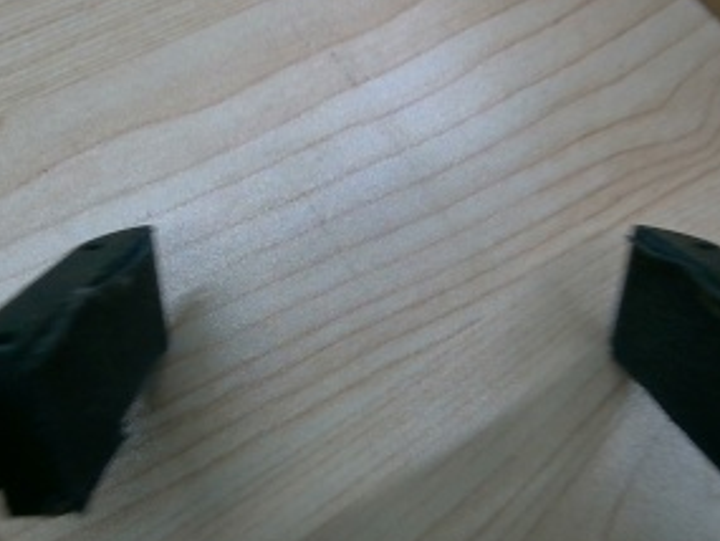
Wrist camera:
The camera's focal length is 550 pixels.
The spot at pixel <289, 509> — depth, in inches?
3.5 inches
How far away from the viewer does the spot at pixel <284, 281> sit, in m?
0.101 meters
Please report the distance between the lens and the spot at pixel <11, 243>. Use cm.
10.1 centimeters
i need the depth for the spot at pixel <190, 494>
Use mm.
88 millimeters
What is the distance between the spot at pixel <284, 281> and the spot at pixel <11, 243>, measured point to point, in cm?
5.2 centimeters
